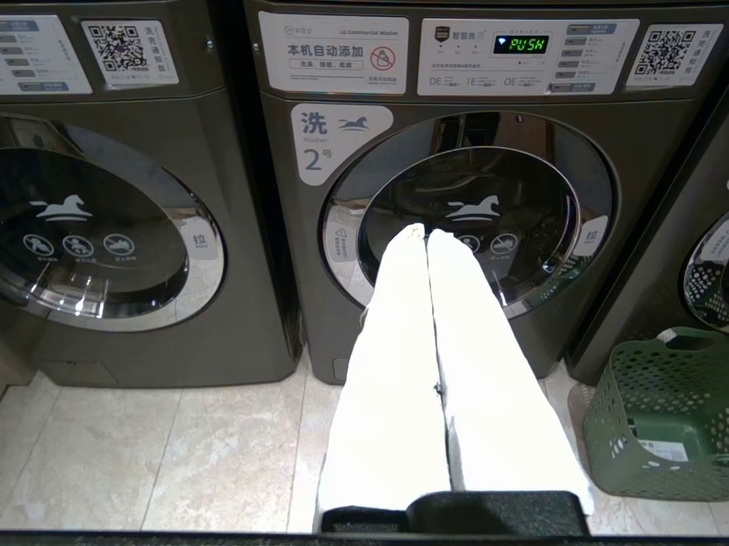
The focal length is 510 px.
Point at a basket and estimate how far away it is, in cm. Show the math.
Position in the image: (699, 416)
Edges: (704, 331), (704, 501)
Apparent size = 501 - 331 = 170 px
Actual size ≈ 40.2 cm
Depth = focal length × actual size / apparent size = 510 × 40.2 / 170 = 120.6 cm
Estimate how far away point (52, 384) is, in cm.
138.4
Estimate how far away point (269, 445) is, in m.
1.289
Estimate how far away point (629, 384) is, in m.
1.253
